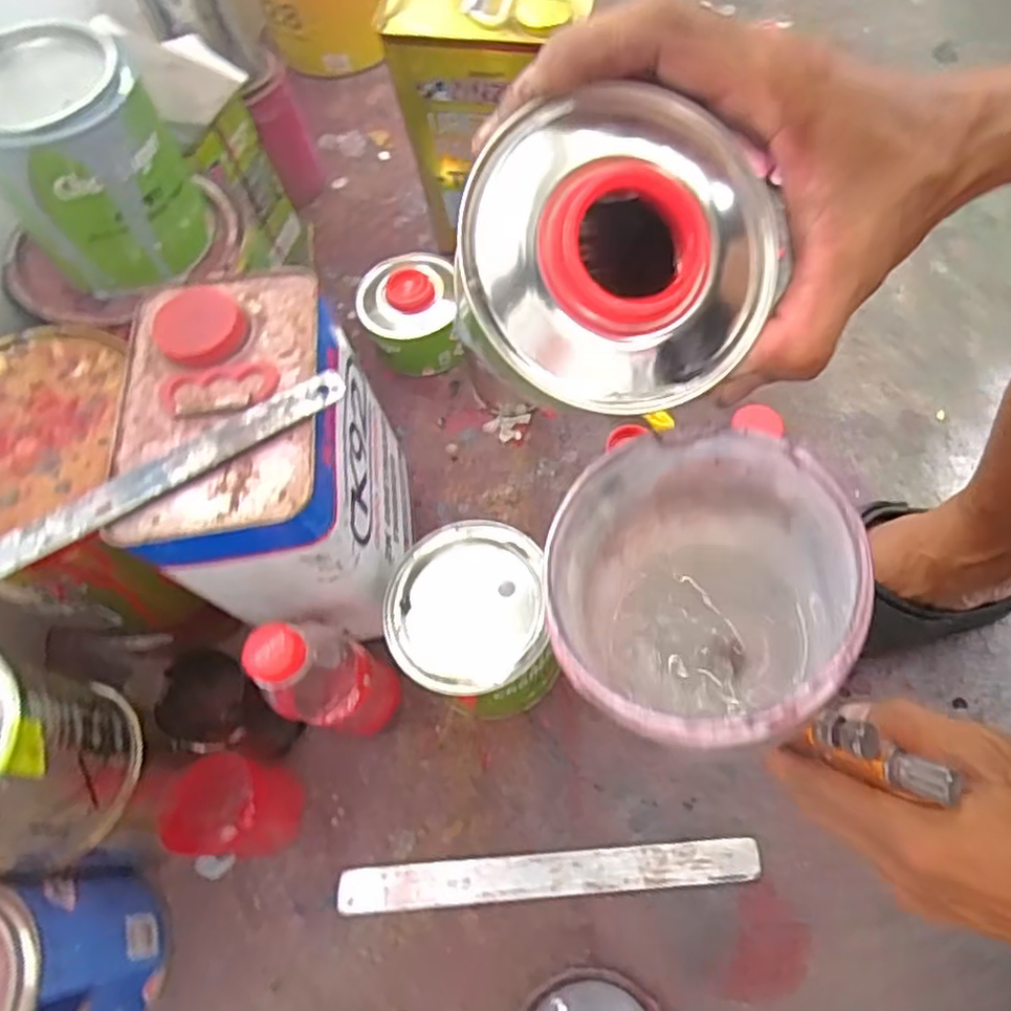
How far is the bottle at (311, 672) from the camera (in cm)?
46.3
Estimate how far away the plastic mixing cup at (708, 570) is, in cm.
26.2
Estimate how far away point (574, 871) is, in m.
0.493
